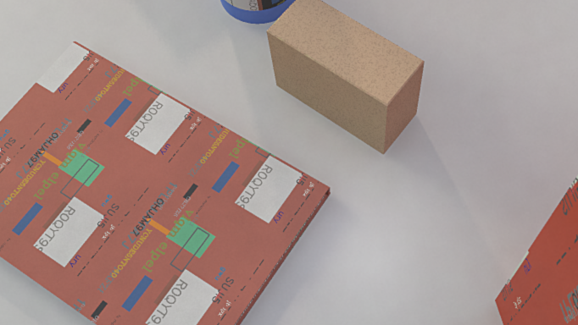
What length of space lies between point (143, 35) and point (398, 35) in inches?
6.98

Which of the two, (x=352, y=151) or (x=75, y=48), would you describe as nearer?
(x=352, y=151)

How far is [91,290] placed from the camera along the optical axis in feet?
1.391

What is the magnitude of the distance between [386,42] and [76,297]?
0.758 ft

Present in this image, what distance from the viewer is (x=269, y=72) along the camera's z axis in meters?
0.492

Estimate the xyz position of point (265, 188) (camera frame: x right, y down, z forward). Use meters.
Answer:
(-0.014, 0.016, 0.443)

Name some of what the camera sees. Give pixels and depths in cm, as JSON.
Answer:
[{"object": "box", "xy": [345, 71], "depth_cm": 41.4}]

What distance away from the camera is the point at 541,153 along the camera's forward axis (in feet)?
1.475

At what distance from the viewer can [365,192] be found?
0.448m

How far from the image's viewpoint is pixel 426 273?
1.387ft

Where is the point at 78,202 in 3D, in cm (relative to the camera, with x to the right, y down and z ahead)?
(-12.8, 2.5, 44.9)

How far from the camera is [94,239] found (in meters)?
0.438

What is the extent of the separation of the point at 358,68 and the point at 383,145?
0.185ft

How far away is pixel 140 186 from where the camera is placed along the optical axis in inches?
17.73

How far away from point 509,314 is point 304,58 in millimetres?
184

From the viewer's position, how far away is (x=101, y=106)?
0.478m
